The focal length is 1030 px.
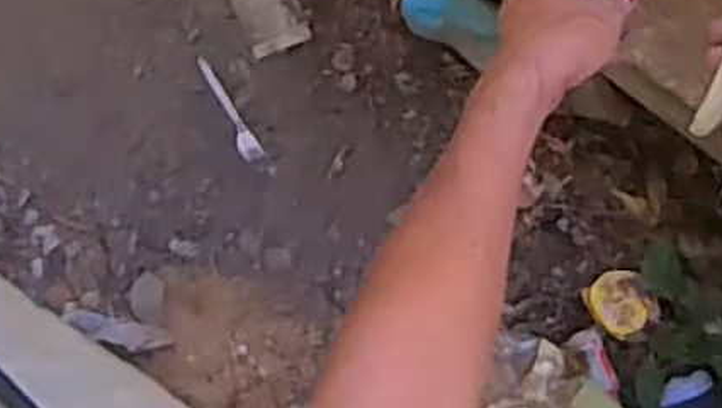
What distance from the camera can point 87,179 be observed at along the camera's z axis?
125.8cm

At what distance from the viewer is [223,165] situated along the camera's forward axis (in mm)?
1240

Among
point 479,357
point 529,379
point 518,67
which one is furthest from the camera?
point 529,379

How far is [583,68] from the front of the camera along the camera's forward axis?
47.5 centimetres

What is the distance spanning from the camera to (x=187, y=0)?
1.206m

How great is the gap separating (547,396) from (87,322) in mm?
550

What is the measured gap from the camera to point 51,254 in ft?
4.148

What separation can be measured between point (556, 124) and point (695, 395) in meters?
0.351

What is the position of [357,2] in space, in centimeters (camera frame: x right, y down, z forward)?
(-0.2, -22.8, 118.0)

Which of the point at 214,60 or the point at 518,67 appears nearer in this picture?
the point at 518,67

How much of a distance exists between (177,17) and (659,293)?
63.6 cm

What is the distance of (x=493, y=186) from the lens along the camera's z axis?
0.414 meters

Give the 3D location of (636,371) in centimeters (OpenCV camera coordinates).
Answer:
(32.1, 19.5, 117.0)

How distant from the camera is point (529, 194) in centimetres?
119.7

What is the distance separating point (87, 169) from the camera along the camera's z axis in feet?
4.124

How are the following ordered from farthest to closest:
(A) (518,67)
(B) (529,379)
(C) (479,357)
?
(B) (529,379) → (A) (518,67) → (C) (479,357)

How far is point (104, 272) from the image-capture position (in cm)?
125.9

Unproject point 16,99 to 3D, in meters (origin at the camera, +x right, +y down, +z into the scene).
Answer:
(-0.398, -0.121, 1.253)

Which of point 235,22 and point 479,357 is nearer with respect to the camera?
point 479,357

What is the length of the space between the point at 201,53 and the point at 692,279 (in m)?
0.621

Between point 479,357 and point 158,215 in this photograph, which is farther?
point 158,215

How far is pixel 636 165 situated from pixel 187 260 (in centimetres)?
54.0

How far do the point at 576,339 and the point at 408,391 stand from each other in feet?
2.823
